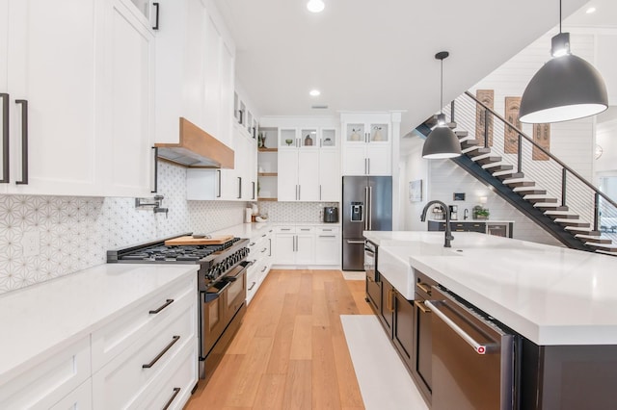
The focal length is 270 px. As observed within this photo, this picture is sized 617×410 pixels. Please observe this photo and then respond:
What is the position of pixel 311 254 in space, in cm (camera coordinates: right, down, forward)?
(6, 95, 515)

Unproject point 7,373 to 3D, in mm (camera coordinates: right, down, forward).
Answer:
(-710, 399, 633)

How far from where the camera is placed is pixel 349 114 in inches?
194

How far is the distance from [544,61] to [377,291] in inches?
321

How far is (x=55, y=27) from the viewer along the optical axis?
3.48ft

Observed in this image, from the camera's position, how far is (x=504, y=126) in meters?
6.57

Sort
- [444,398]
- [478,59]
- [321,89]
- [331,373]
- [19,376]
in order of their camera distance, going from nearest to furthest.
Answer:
[19,376]
[444,398]
[331,373]
[478,59]
[321,89]

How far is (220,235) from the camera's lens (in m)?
2.91

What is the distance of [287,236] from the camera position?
5137 millimetres

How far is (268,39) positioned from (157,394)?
9.81ft

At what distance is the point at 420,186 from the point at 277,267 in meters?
4.57

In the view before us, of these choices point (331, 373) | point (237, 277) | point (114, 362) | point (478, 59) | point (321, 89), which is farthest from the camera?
point (321, 89)

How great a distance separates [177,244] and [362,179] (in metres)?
3.39

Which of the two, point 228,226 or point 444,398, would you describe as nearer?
point 444,398

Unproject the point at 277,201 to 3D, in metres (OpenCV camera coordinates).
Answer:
(-0.64, -0.07, 5.51)

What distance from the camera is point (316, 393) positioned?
1.84m

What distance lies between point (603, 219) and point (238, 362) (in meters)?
7.17

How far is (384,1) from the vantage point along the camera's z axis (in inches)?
86.2

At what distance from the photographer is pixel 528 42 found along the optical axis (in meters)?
2.74

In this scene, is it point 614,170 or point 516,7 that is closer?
point 516,7

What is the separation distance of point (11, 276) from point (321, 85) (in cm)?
360

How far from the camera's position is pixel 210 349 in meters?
1.92

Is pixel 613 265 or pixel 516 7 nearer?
pixel 613 265
